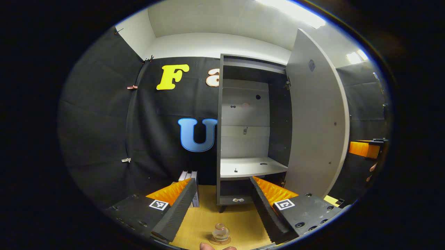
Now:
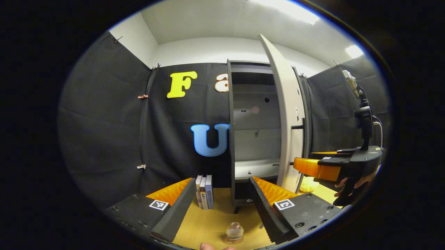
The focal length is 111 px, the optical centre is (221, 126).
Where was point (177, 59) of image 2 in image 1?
[171, 52]
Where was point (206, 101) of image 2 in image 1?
[196, 95]
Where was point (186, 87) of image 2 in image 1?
[177, 80]
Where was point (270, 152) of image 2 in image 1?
[258, 150]
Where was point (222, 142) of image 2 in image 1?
[209, 138]
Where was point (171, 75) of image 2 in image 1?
[163, 67]
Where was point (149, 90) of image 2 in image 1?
[139, 81]
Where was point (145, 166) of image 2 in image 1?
[130, 159]
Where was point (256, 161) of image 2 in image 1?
[242, 159]
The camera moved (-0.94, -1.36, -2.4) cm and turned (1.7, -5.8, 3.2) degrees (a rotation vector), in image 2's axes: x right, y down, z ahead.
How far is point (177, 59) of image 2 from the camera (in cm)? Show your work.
Match in image 1: (171, 52)
Lens distortion: too large to triangulate
Depth ≈ 96.0 cm
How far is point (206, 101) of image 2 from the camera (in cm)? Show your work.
Match in image 1: (196, 95)
Lens distortion: too large to triangulate
Depth ≈ 91.6 cm
